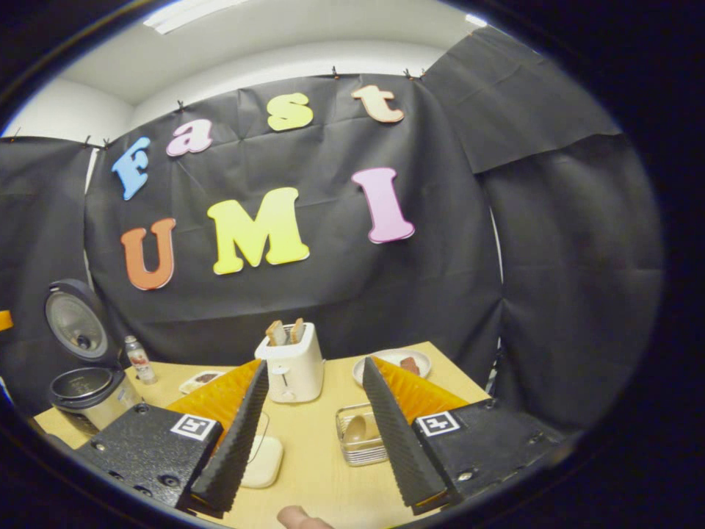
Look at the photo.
For this image, determine the depth of the point at (193, 330). (in inches) Answer in a sentence.
Answer: The camera is 27.5 inches from the point at (193, 330).
Let me know the depth of the point at (348, 330). (in inches) Answer in a sentence.
Answer: That's 30.7 inches.
What depth does the camera see the point at (211, 250) at? (in inches) Tell me briefly.
Answer: Looks like 28.8 inches.
I'd like the distance from the camera to the point at (422, 374). (in inches) Tell me briefly.
Answer: 19.5 inches or so.
